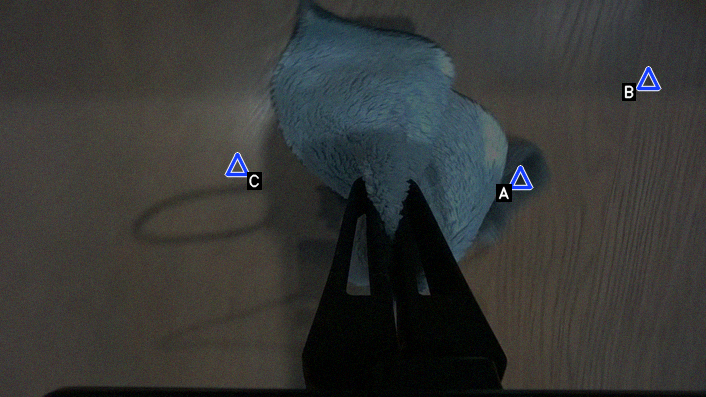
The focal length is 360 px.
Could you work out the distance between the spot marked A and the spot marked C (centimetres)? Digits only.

20.0

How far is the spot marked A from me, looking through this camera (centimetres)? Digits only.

25.8

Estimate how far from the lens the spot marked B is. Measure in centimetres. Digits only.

24.2

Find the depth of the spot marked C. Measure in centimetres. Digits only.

24.7

